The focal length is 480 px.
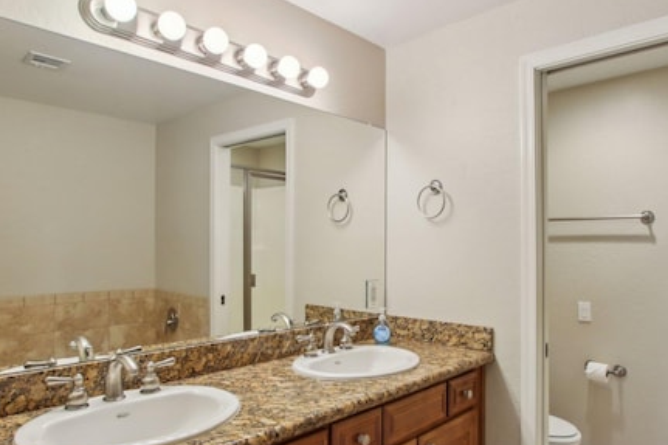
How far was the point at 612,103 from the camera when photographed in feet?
8.74

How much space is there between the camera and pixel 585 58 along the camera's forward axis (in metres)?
1.75

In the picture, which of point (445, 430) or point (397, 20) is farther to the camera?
point (397, 20)

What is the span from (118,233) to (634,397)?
2676 millimetres

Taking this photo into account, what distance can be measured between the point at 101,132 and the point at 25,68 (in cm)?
25

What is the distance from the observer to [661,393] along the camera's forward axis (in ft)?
7.88

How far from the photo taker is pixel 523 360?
1.84 metres

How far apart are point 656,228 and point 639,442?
1167 mm

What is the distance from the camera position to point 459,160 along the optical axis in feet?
6.86

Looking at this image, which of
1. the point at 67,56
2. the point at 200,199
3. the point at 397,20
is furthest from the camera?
the point at 397,20

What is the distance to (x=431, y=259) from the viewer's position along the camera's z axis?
2.17 meters

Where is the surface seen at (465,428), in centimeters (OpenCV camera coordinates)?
(52, 81, 182)

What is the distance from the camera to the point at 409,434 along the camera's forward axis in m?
1.56

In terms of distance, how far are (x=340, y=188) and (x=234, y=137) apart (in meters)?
0.61

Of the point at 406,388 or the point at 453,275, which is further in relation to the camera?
the point at 453,275

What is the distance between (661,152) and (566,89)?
658mm

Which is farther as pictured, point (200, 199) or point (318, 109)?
point (318, 109)

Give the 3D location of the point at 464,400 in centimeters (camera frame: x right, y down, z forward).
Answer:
(51, 70, 182)

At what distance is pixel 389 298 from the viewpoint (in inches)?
92.0

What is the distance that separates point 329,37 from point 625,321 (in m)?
2.17

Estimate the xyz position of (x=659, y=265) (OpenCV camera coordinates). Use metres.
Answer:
(1.73, 0.23, 2.44)

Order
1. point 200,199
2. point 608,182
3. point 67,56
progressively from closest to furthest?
point 67,56 < point 200,199 < point 608,182

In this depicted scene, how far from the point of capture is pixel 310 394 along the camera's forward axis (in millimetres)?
1405
